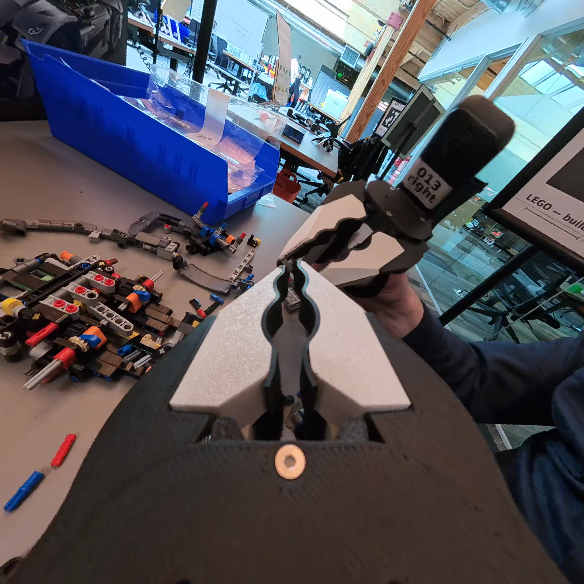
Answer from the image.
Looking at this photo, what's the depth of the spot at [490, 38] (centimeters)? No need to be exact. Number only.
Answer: 351
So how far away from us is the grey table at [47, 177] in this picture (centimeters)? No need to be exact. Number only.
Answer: 29
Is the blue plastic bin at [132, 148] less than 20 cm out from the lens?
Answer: no
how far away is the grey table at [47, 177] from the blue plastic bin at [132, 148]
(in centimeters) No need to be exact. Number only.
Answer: 10
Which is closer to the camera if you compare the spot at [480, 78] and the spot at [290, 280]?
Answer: spot at [290, 280]
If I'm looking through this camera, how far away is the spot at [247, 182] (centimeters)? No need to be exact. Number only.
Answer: 44
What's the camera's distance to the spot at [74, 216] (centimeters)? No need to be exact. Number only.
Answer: 27
